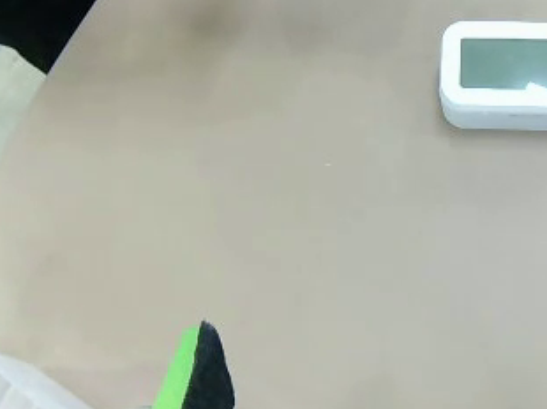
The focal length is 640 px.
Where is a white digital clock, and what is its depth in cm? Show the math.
Position in the image: (535, 76)
Edge pixels: (533, 23), (533, 129)
Apparent size = 129 - 23 = 106 px
Real size ~ 7.8 cm
Distance = focal length * real size / apparent size = 640 * 7.8 / 106 = 47.1 cm
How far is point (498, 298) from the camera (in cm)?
44.1
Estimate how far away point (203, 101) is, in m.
0.522
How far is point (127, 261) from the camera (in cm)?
48.4
